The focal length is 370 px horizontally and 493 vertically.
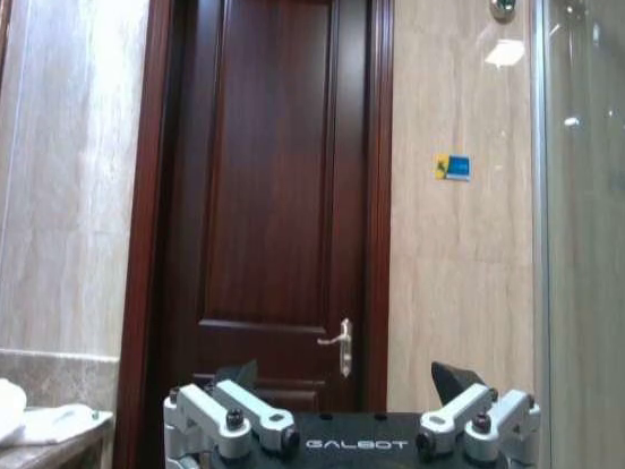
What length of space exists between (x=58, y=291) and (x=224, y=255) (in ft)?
1.621

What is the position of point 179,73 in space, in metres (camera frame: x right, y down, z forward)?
(-0.457, -0.416, 1.300)

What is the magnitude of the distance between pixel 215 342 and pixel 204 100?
62.9cm

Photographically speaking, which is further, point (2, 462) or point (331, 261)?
point (331, 261)

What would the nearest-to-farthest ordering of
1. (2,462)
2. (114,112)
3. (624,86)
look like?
(2,462)
(624,86)
(114,112)

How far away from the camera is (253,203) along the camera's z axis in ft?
4.221

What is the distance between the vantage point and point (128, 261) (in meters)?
1.137

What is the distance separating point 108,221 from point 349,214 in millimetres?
771

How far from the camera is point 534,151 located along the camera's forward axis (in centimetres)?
124.6

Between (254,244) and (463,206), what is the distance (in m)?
0.709

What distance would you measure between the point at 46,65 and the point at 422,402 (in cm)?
143.4

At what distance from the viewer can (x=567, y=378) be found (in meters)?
1.047

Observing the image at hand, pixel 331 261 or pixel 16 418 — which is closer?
pixel 16 418

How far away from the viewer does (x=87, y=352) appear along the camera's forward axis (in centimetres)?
112.2

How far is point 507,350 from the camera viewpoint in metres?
1.166

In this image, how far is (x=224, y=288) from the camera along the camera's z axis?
1.253 metres

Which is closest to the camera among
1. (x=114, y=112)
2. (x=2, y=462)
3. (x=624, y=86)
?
(x=2, y=462)

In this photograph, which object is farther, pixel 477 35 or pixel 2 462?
pixel 477 35

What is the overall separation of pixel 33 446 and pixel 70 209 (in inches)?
21.37

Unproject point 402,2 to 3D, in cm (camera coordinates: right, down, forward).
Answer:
(31.3, -60.3, 128.8)

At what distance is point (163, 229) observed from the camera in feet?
3.993

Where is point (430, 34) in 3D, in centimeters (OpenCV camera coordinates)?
(40.9, -51.8, 127.7)

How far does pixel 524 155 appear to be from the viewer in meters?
1.247
